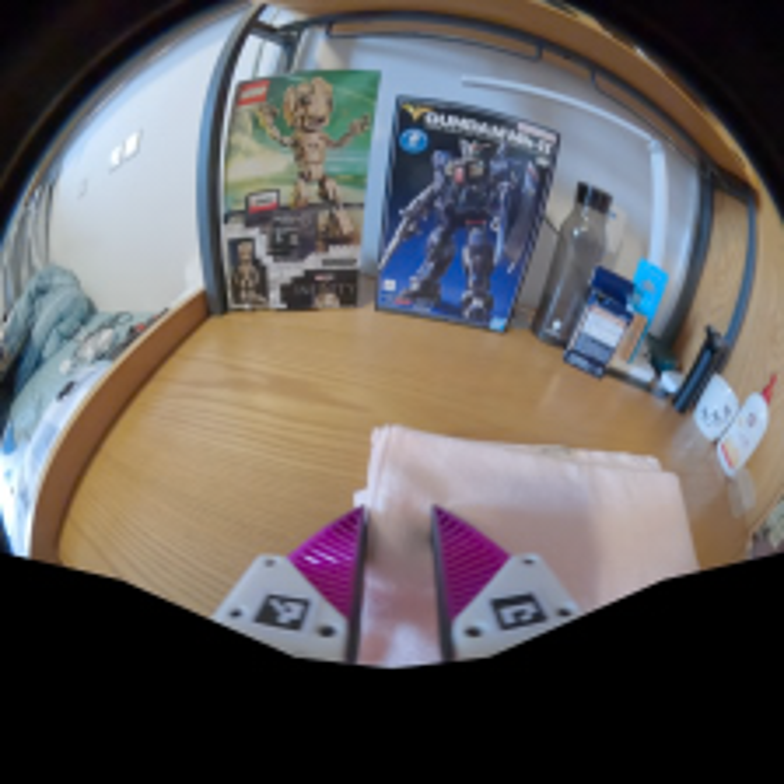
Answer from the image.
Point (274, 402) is 0 mm above the work surface.
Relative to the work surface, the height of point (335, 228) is 117 mm.
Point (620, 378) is 0 mm above the work surface.
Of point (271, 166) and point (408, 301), point (271, 166) is higher.
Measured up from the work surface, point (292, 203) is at 153 mm.
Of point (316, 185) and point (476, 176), point (316, 185) is lower.
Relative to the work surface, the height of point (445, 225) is 140 mm.
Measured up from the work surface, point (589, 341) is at 48 mm.
